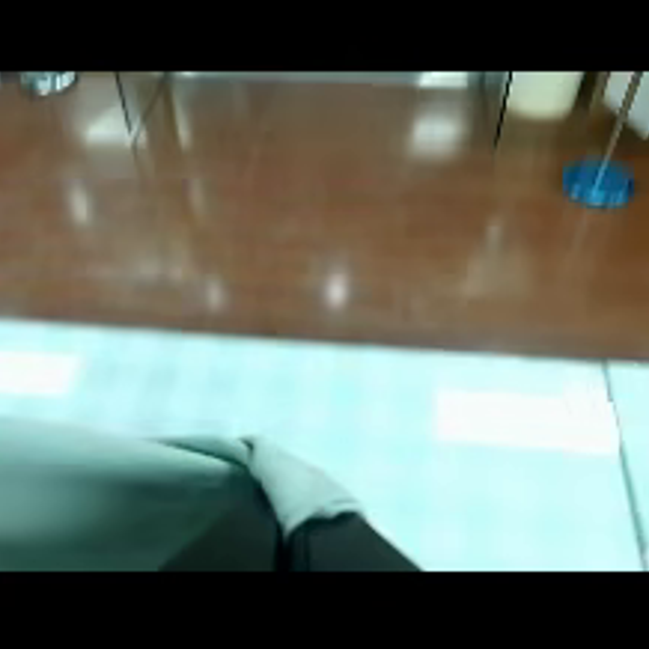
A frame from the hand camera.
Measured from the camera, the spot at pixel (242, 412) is 0.83 metres away.
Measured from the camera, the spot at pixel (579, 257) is 1.04 metres away.
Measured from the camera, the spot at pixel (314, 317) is 0.94 metres away.
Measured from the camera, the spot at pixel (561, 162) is 1.21 metres away.
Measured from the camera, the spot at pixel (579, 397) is 0.86 metres away.
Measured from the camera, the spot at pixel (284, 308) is 0.95 metres away.
